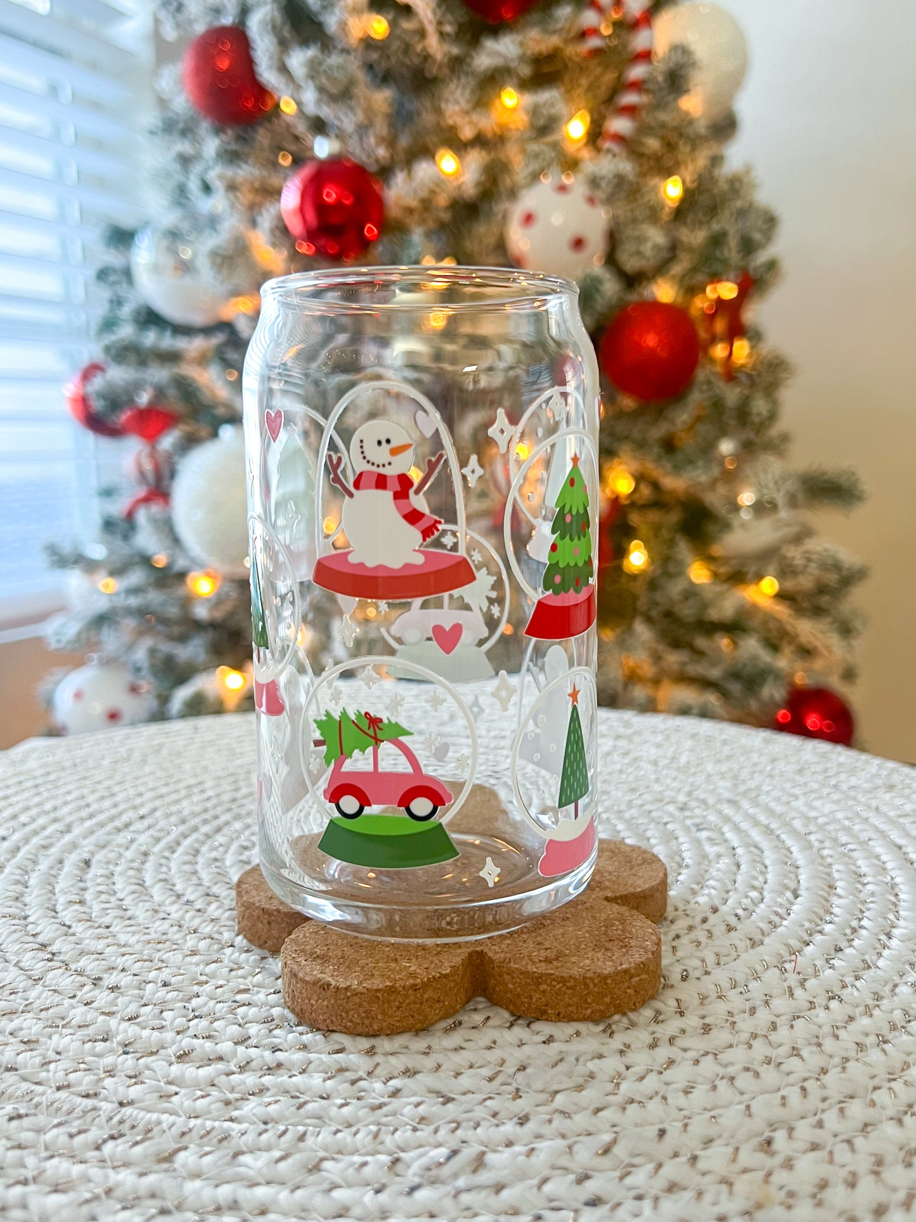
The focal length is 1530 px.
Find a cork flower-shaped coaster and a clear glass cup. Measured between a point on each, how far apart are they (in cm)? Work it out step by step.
Cork flower-shaped coaster: at (496, 969), depth ≈ 31.5 cm
Clear glass cup: at (425, 594), depth ≈ 32.3 cm
Difference across the image ≈ 7.9 cm
Depth difference = 32.3 - 31.5 = 0.8 cm
Straight-line distance = sqrt(difference across the image^2 + depth difference^2) = sqrt(7.9^2 + 0.8^2) = 7.9 cm
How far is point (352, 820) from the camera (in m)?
0.326
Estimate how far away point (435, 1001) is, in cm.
31.2
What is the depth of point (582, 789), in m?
0.337
